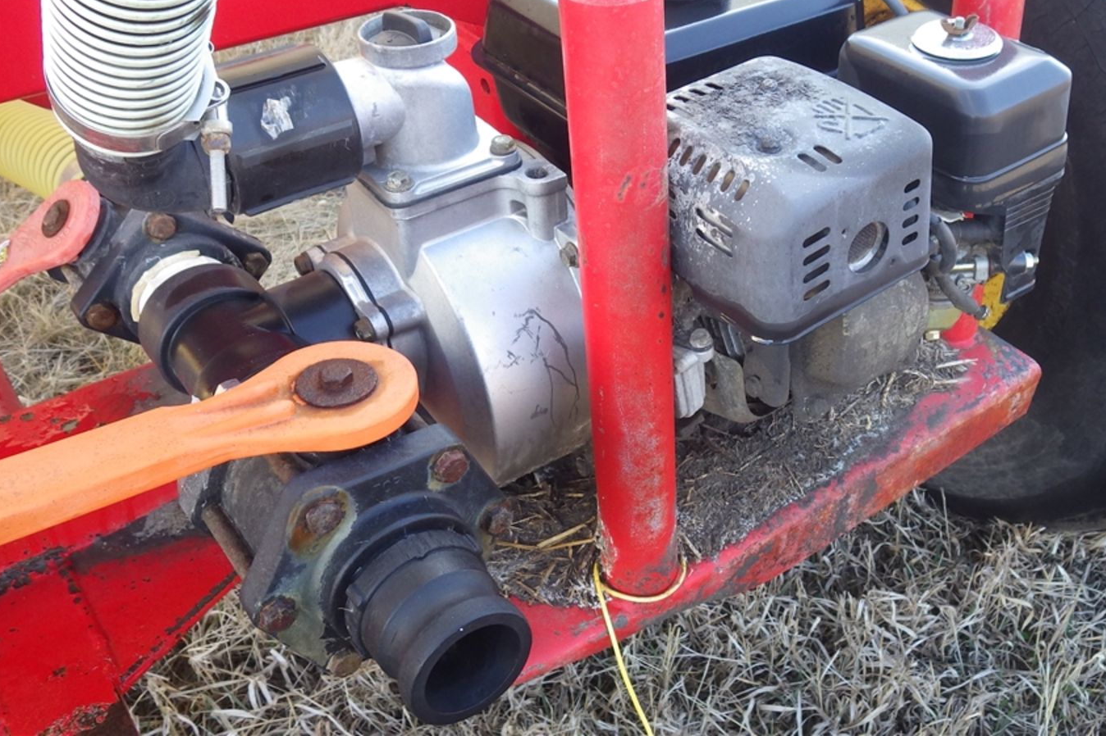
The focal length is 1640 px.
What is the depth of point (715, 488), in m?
0.932
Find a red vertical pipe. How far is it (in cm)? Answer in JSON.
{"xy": [624, 257], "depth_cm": 73.3}
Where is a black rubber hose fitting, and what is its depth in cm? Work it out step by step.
Pixel: (437, 624)
Opposite edges: (385, 551), (492, 701)
Span in pixels = √((492 − 385)² + (701 − 551)²) = 184 px
Physical span ≈ 8.4 cm
Depth = focal length × physical span / span in pixels = 1640 × 8.4 / 184 = 74.9 cm
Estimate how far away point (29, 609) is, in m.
0.896
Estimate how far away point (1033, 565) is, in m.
1.188
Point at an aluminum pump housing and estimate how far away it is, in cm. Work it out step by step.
Pixel: (459, 252)
Opposite edges: (378, 15), (535, 464)
Span in pixels = √((535 − 378)² + (464 − 15)²) = 476 px
Physical span ≈ 25.0 cm
Depth = focal length × physical span / span in pixels = 1640 × 25.0 / 476 = 86.1 cm
